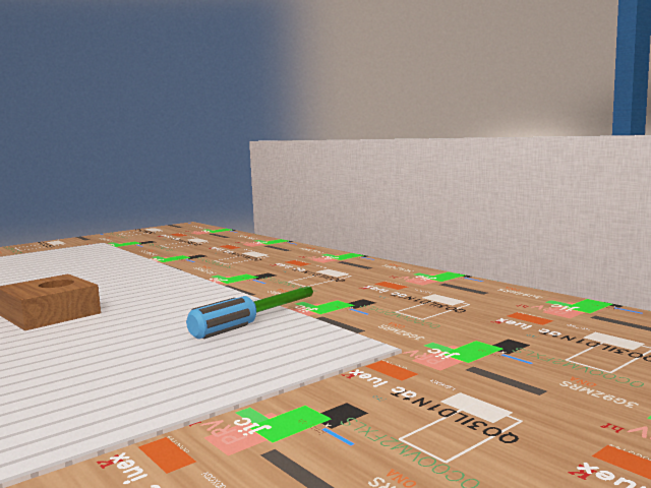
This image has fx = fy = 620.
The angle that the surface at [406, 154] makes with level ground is 90 deg.
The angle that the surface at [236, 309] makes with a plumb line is 37 deg.
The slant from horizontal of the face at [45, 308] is 90 deg.
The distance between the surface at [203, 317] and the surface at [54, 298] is 14.9 centimetres.
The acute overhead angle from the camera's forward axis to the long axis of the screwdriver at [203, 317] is 44 deg.
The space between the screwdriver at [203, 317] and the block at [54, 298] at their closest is 11.7 centimetres.
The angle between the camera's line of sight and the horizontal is 10 deg.
